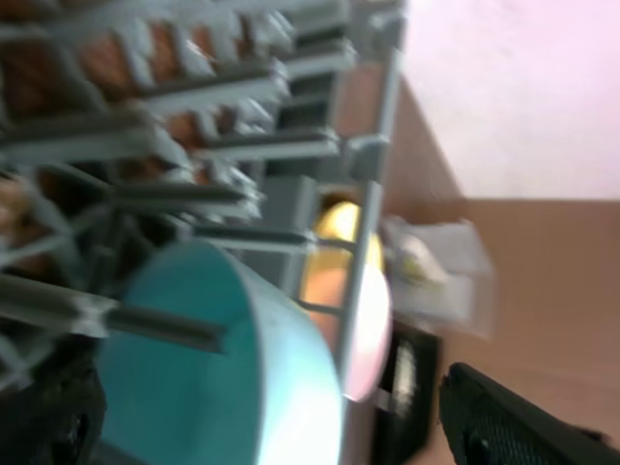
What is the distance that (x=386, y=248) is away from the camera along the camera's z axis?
0.585m

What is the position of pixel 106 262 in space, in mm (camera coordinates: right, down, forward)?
(-93, 14, 186)

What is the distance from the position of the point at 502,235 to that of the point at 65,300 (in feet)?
3.722

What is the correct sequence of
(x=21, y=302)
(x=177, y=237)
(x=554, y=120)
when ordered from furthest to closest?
(x=554, y=120), (x=177, y=237), (x=21, y=302)

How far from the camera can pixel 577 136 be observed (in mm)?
755

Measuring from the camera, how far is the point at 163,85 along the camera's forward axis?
0.649 feet

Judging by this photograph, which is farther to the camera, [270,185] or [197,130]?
[270,185]

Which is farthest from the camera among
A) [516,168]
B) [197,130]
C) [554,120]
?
[516,168]

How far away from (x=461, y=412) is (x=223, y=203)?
10.8cm

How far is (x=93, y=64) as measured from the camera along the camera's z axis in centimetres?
18.6

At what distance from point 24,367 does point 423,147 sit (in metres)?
0.717

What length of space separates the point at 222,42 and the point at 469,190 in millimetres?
959

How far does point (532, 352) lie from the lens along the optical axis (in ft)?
3.309

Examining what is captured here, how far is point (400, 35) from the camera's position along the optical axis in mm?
286

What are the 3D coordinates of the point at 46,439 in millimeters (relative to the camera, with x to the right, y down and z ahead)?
(-48, 38, 72)

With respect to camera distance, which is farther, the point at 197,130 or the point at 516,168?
the point at 516,168

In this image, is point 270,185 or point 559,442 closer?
point 559,442

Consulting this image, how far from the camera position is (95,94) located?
0.177 m

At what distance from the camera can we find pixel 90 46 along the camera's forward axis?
0.184m

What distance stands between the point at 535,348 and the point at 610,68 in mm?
655

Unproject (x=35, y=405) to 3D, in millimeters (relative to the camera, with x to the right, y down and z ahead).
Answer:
(-48, 30, 69)

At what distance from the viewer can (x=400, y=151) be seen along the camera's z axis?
25.54 inches

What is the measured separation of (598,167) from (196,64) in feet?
2.909
